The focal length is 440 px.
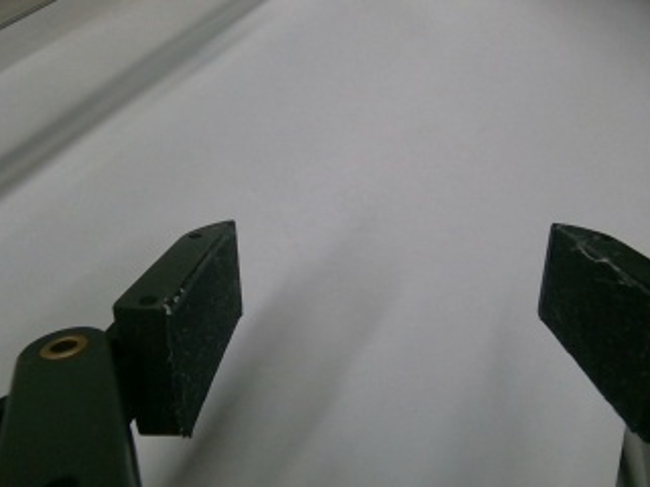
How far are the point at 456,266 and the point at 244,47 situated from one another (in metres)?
0.125

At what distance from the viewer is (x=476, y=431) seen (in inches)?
5.37

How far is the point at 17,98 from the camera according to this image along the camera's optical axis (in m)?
0.153

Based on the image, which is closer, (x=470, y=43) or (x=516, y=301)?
(x=516, y=301)

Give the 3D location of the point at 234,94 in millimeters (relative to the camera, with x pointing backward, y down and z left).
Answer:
(-174, -58, 35)

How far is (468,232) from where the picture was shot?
0.556ft

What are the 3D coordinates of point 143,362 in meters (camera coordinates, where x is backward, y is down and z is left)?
(-0.068, 0.018, 0.027)

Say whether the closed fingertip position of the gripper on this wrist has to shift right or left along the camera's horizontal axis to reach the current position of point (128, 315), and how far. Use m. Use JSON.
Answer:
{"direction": "left", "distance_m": 0.045}

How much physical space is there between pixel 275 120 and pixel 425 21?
10.7 cm

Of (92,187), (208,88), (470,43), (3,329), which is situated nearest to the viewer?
(3,329)

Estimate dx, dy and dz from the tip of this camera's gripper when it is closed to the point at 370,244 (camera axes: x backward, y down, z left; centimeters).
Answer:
(-4.7, -0.2, -0.1)

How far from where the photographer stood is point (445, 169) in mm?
181

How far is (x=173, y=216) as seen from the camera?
5.78 inches

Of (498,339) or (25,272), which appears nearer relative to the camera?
(25,272)

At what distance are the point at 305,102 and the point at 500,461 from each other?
0.148m

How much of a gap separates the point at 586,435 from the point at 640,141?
6.33 inches

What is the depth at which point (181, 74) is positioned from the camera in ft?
0.567

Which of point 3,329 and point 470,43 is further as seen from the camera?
point 470,43

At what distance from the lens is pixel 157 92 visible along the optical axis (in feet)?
0.547

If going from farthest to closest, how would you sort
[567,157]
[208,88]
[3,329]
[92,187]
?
[567,157] > [208,88] > [92,187] > [3,329]

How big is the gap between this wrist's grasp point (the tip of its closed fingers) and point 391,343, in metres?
0.045

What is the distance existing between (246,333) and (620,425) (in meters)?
0.132

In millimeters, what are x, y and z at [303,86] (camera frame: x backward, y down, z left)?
(-184, -65, 9)

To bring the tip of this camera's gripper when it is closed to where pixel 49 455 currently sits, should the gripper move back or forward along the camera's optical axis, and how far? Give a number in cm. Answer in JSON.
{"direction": "back", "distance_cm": 6.1}

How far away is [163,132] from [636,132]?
23.1 centimetres

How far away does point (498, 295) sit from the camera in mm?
160

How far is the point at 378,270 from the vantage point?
15.4cm
